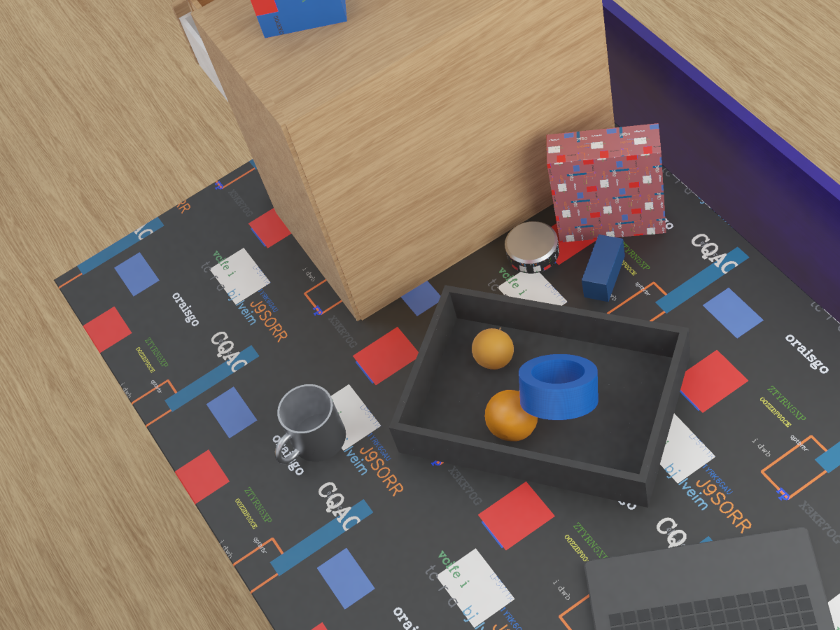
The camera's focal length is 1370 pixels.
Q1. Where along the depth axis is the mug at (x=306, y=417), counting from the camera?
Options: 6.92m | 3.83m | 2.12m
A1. 2.12m

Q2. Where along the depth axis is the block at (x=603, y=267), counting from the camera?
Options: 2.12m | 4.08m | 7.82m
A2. 2.12m

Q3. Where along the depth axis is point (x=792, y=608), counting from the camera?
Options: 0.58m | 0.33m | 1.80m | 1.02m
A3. 1.80m

